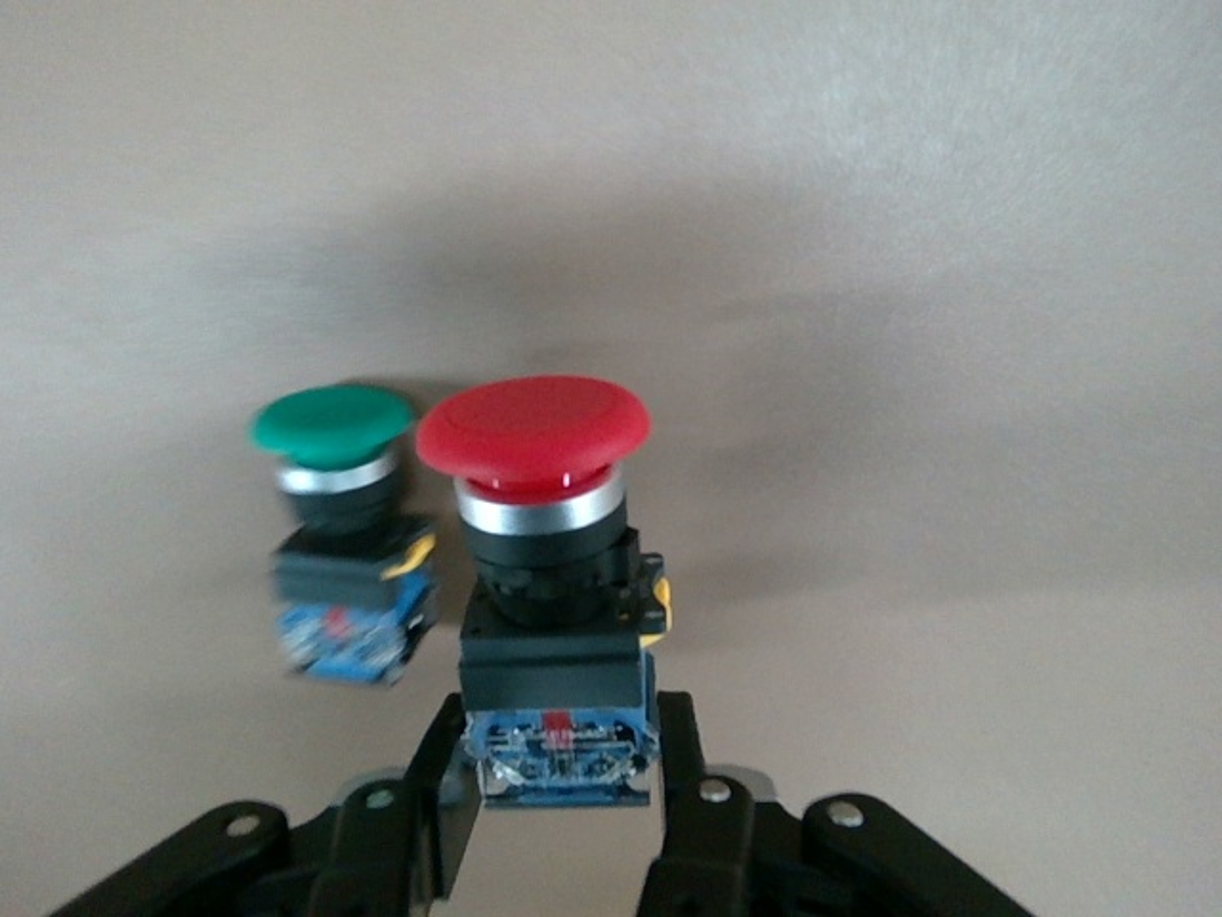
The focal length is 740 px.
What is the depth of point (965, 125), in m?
0.164
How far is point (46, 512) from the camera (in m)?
0.242
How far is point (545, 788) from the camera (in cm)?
14.1
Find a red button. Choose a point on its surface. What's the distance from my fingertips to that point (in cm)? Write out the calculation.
Where the fingertips would meet: at (567, 730), depth: about 16.4 cm
Red button: at (537, 438), depth: about 12.2 cm
Forward = object depth - fingertip depth = 12.2 - 16.4 = -4.2 cm
Right of the fingertips: about -0.2 cm
Down from the fingertips: about -6.4 cm
Straight-line distance = sqrt(forward^2 + right^2 + down^2) = sqrt((-4.2)^2 + (-0.2)^2 + (-6.4)^2) = 7.7 cm
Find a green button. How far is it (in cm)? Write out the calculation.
Pixel: (333, 428)
Edge pixels: (251, 427), (405, 427)
Size in the image = 405 - 251 = 154 px
Physical size: about 3.8 cm
Distance from the camera = focal length * physical size / size in the image = 740 * 3.8 / 154 = 18.3 cm
